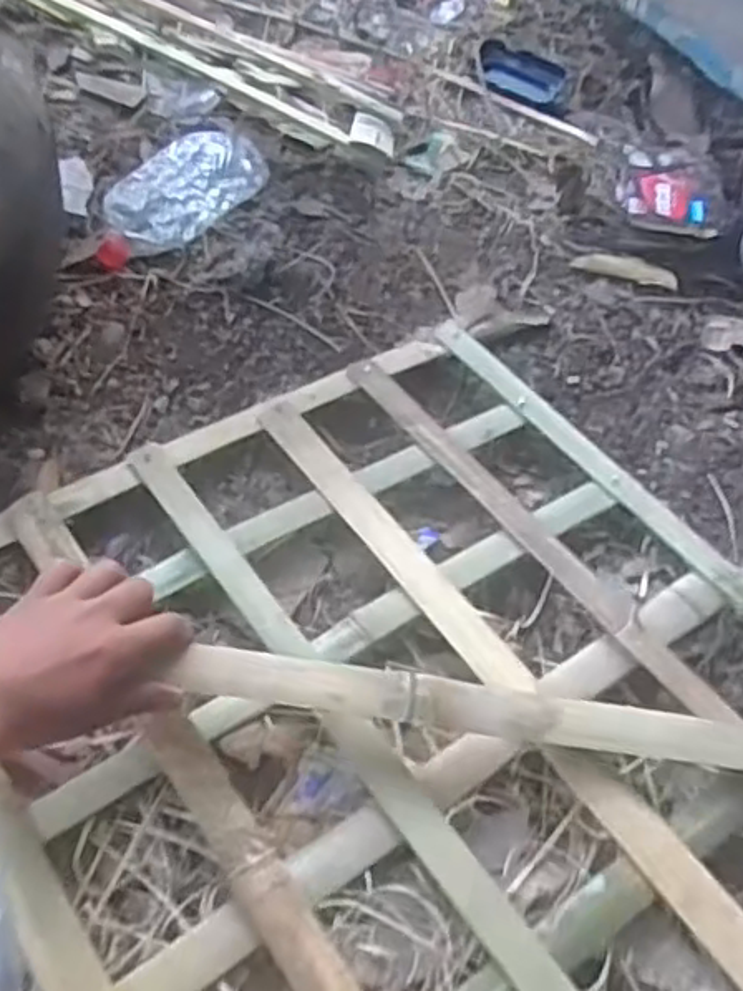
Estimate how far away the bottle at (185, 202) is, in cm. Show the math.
Opposite edges: (107, 240), (245, 137)
Physical span ≈ 16.2 cm
Apparent span = √((245 − 107)² + (240 − 137)²) = 172 px
Focal length ≈ 920 px
Distance = focal length × physical span / apparent span = 920 × 16.2 / 172 = 86.7 cm
